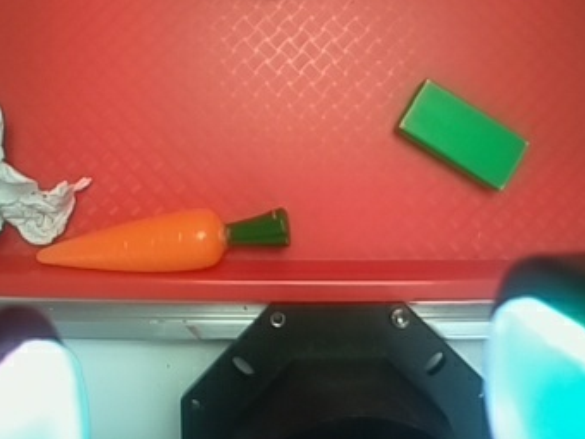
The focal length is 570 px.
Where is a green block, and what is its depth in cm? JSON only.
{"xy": [461, 133], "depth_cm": 28.1}
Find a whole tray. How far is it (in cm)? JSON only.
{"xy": [281, 90], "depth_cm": 29.3}
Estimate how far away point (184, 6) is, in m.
0.29
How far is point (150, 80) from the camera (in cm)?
29.2
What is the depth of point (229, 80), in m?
0.29
